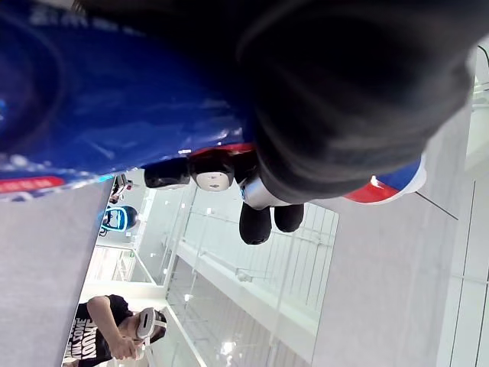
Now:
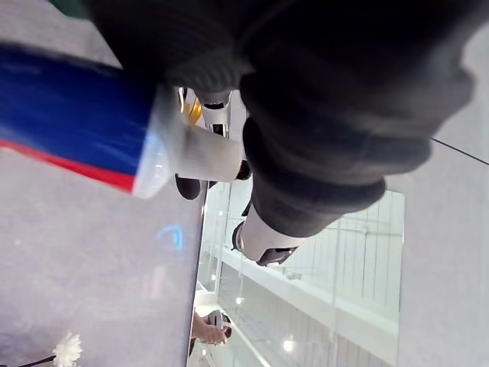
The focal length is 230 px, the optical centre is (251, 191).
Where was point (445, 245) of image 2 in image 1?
[370, 268]
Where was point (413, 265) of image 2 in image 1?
[339, 283]
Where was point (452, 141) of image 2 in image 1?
hidden
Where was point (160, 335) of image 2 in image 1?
[30, 337]
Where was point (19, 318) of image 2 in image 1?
out of view
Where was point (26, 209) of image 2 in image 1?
out of view
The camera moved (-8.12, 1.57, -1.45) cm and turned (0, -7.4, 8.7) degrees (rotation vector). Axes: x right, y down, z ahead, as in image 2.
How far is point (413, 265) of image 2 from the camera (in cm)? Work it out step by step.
Match in image 1: (339, 283)
Lens distortion: small
Without the rotation = (339, 283) rotated by (0, 7.4, -8.7) degrees = (389, 271)
Parallax in x = 389 - 413 = -24 px
Pixels from centre = 389 - 251 = 138 px
Depth = (focal length * move right - pixels from centre * move ahead) / parallax = (230 * (-8.12) - 138 * (-1.45)) / (-24) = (-1867.6 - (-200.1)) / (-24) = -1667.5 / (-24) = 69.5 cm
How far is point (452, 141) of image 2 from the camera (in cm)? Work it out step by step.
Match in image 1: hidden, so can't triangulate
Depth by eye ~ 76.7 cm
